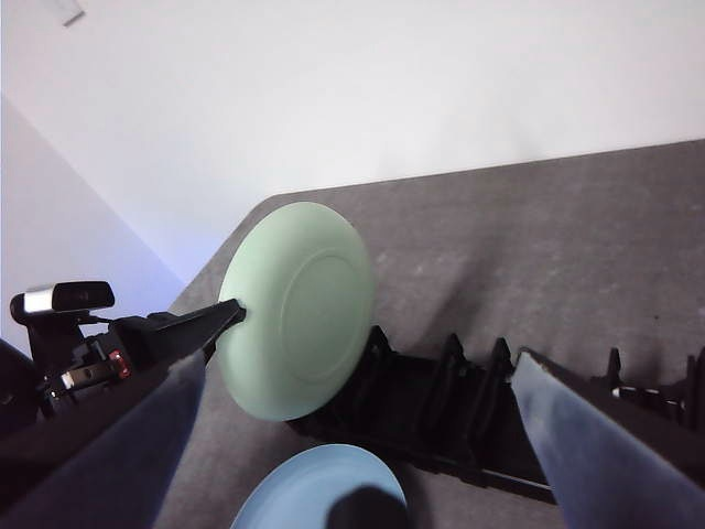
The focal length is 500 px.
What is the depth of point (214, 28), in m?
0.857
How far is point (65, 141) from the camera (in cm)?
131.3
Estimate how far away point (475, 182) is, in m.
0.803
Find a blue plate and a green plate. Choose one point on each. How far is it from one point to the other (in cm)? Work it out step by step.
Blue plate: pixel (320, 489), depth ≈ 51.8 cm
Green plate: pixel (297, 308), depth ≈ 42.0 cm
Gap in the image plane ≈ 19.8 cm
Depth gap = 51.8 − 42.0 = 9.8 cm
Straight-line distance = √(gap in the image plane² + depth gap²) = √(19.8² + 9.8²) = 22.1 cm
